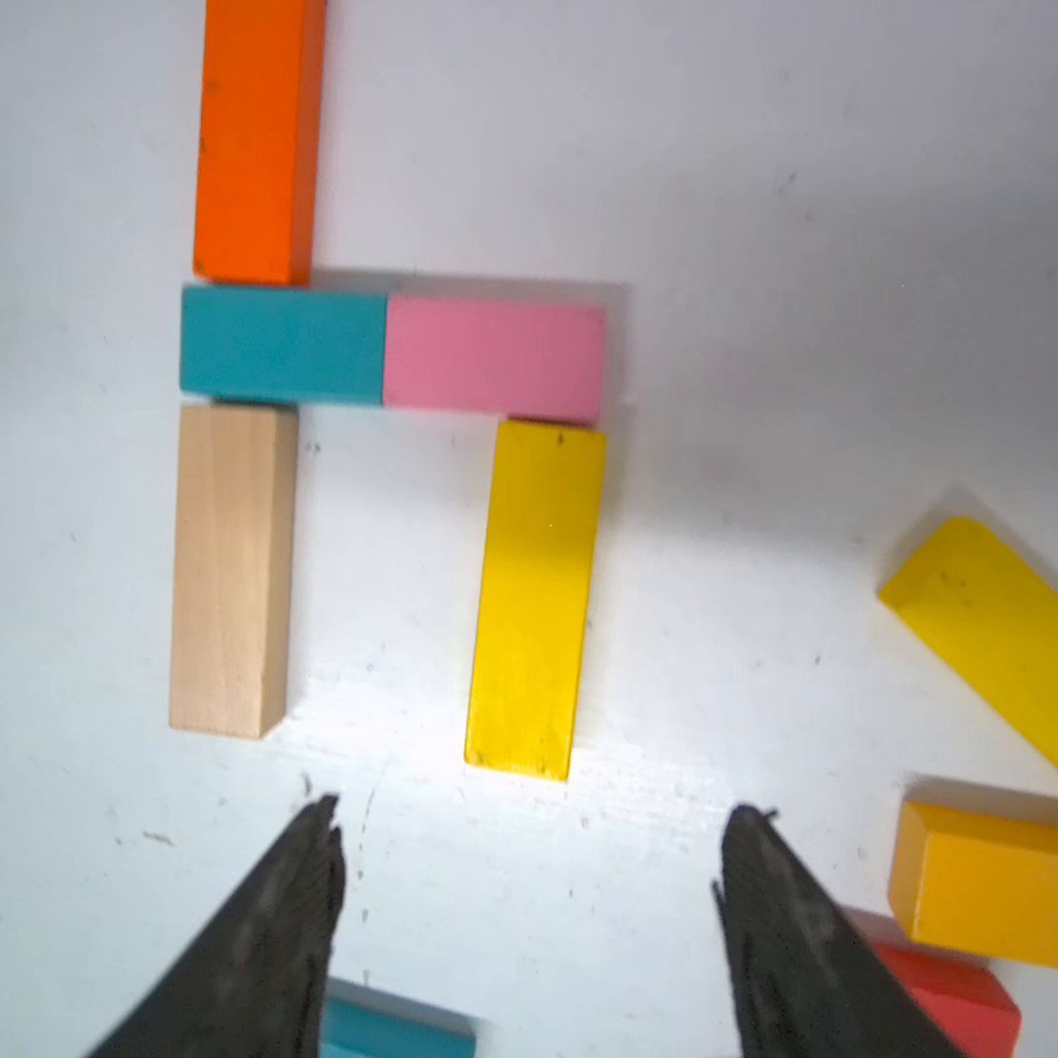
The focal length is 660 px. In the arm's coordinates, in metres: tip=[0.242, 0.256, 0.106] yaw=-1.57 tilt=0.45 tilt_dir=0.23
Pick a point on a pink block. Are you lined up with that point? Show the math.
Pink block: at (495, 358)
Spot straight below the gripper: (545, 661)
Offset right in the image ~ -0.014 m
Offset up in the image ~ 0.075 m
Image right, in the arm's axes = (cos(yaw), sin(yaw)) = (cos(-1.57), sin(-1.57)) = (0.001, -1.000)
Image up, in the arm's axes = (-sin(yaw), cos(yaw)) = (1.000, 0.001)
Move = offset right * image right + offset up * image up = -0.014 * (0.001, -1.000) + 0.075 * (1.000, 0.001) = (0.075, 0.014) m
New position = tip + move = (0.242, 0.256) + (0.075, 0.014) = (0.317, 0.270) m
Distance to move = sqrt(0.075**2 + 0.014**2) = 0.076 m
Lined up (within 0.02 m)? 0.076 >= 0.02, so no
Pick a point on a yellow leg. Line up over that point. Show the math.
Yellow leg: at (534, 599)
Spot straight below the gripper: (545, 661)
Offset right in the image ~ -0.004 m
Offset up in the image ~ 0.015 m
Image right, in the arm's axes = (cos(yaw), sin(yaw)) = (cos(-1.57), sin(-1.57)) = (0.001, -1.000)
Image up, in the arm's axes = (-sin(yaw), cos(yaw)) = (1.000, 0.001)
Move = offset right * image right + offset up * image up = -0.004 * (0.001, -1.000) + 0.015 * (1.000, 0.001) = (0.015, 0.004) m
New position = tip + move = (0.242, 0.256) + (0.015, 0.004) = (0.257, 0.260) m
Distance to move = sqrt(0.015**2 + 0.004**2) = 0.016 m
Already lined up (within 0.02 m)? 0.016 < 0.02, so yes
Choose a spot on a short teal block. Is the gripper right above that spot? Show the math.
Short teal block: at (284, 343)
Spot straight below the gripper: (545, 661)
Offset right in the image ~ -0.073 m
Offset up in the image ~ 0.079 m
Image right, in the arm's axes = (cos(yaw), sin(yaw)) = (cos(-1.57), sin(-1.57)) = (0.001, -1.000)
Image up, in the arm's axes = (-sin(yaw), cos(yaw)) = (1.000, 0.001)
Move = offset right * image right + offset up * image up = -0.073 * (0.001, -1.000) + 0.079 * (1.000, 0.001) = (0.079, 0.073) m
New position = tip + move = (0.242, 0.256) + (0.079, 0.073) = (0.321, 0.329) m
Distance to move = sqrt(0.079**2 + 0.073**2) = 0.108 m
Lined up (within 0.02 m)? 0.108 >= 0.02, so no
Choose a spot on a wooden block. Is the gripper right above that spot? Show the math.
Wooden block: at (235, 569)
Spot straight below the gripper: (545, 661)
Offset right in the image ~ -0.088 m
Offset up in the image ~ 0.020 m
Image right, in the arm's axes = (cos(yaw), sin(yaw)) = (cos(-1.57), sin(-1.57)) = (0.001, -1.000)
Image up, in the arm's axes = (-sin(yaw), cos(yaw)) = (1.000, 0.001)
Move = offset right * image right + offset up * image up = -0.088 * (0.001, -1.000) + 0.020 * (1.000, 0.001) = (0.020, 0.088) m
New position = tip + move = (0.242, 0.256) + (0.020, 0.088) = (0.262, 0.344) m
Distance to move = sqrt(0.020**2 + 0.088**2) = 0.090 m
Lined up (within 0.02 m)? 0.090 >= 0.02, so no
